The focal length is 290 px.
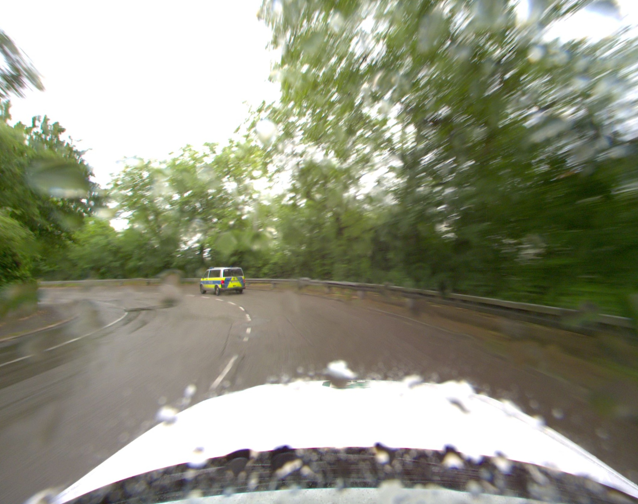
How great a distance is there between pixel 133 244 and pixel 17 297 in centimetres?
2625

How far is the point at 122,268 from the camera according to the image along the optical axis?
39598mm

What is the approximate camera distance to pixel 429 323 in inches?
263

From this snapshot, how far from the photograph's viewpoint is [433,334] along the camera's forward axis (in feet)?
19.9

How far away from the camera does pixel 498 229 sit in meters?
7.98

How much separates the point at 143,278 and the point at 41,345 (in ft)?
99.7

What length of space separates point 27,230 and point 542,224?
18063 millimetres

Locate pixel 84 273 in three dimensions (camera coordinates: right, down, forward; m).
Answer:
(-30.93, 2.99, 41.28)

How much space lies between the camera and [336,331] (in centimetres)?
707

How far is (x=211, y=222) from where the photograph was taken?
34.3 m

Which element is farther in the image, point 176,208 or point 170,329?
point 176,208

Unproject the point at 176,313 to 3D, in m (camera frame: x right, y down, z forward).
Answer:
(-5.94, 2.60, 12.69)

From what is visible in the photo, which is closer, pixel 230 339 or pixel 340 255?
pixel 230 339

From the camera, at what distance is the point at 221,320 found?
33.6 ft

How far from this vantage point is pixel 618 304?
15.2 feet

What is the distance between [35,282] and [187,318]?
11.4m

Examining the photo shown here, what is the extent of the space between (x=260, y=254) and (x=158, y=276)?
15670mm

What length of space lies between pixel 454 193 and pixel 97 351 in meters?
9.45

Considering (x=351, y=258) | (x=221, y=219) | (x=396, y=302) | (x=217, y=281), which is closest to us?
(x=396, y=302)

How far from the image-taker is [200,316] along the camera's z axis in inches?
443

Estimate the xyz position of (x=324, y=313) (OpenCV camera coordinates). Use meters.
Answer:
(0.21, 2.12, 10.05)

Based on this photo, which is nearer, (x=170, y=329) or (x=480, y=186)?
(x=480, y=186)

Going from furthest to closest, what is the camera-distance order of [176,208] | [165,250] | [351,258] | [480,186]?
[165,250]
[176,208]
[351,258]
[480,186]
